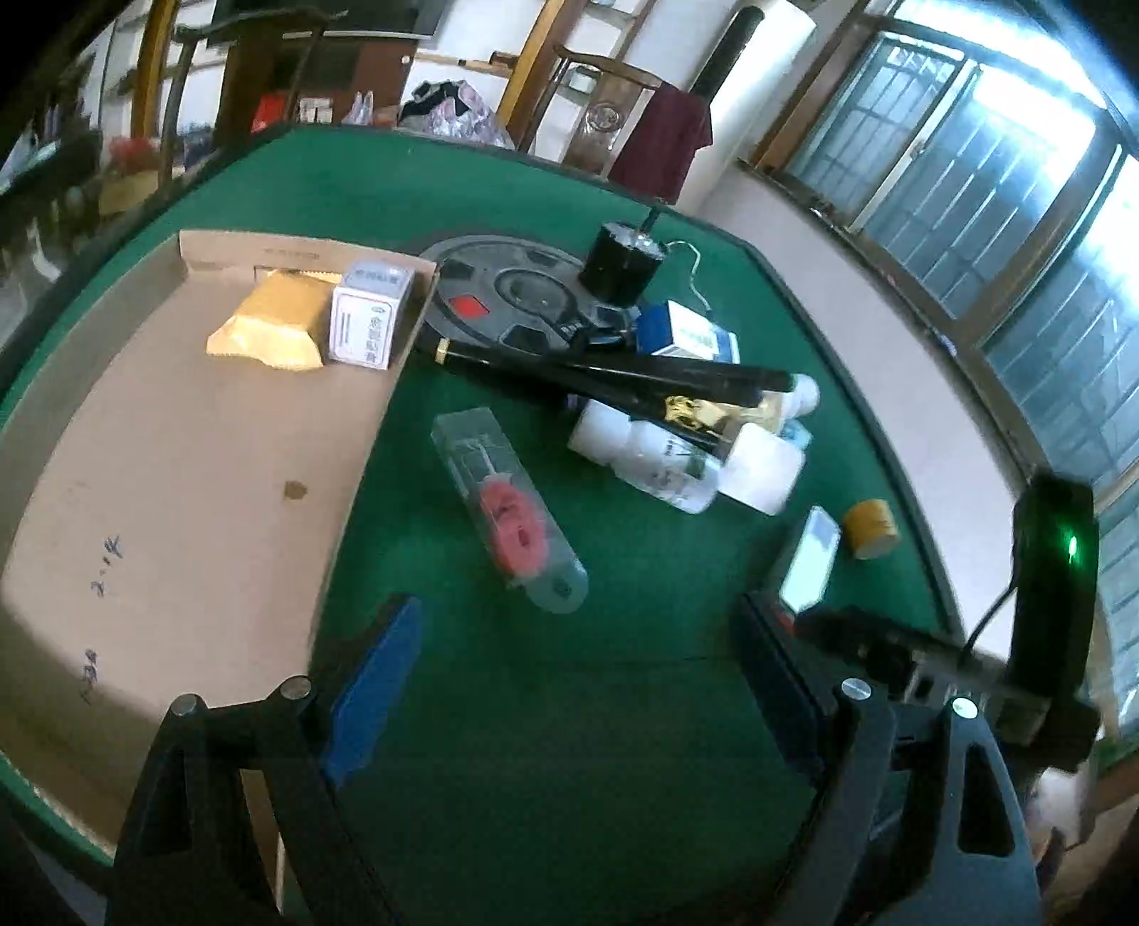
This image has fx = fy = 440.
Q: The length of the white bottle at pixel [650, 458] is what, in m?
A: 0.080 m
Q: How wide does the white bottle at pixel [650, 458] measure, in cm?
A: 3.2 cm
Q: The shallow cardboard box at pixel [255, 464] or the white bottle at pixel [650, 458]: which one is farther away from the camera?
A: The white bottle
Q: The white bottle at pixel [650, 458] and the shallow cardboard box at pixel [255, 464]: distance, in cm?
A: 18.2 cm
